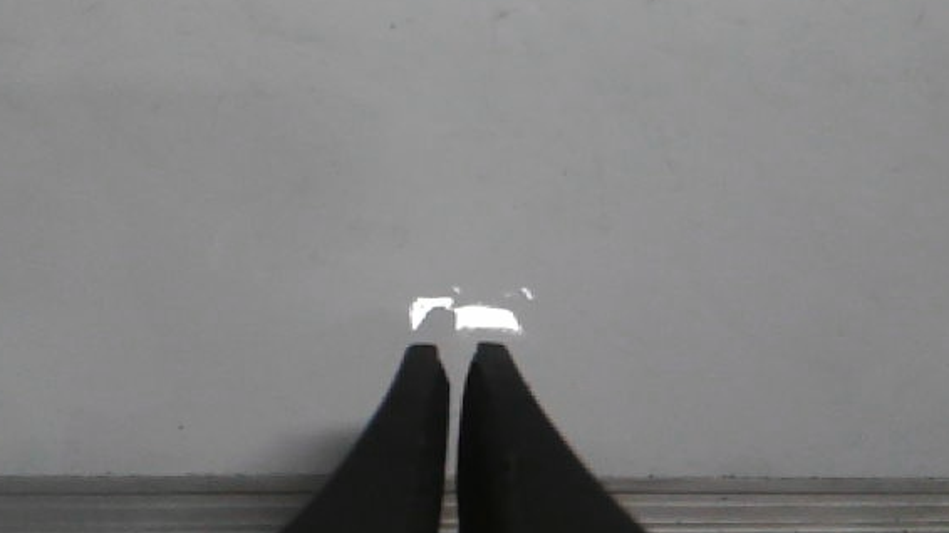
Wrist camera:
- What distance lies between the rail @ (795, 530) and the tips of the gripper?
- I estimate 7.4 centimetres.
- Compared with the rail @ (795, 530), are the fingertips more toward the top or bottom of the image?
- The fingertips are nearer the top of the image than the rail @ (795, 530).
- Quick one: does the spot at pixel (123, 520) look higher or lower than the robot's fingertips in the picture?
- In the picture, the spot at pixel (123, 520) appears lower than the robot's fingertips.
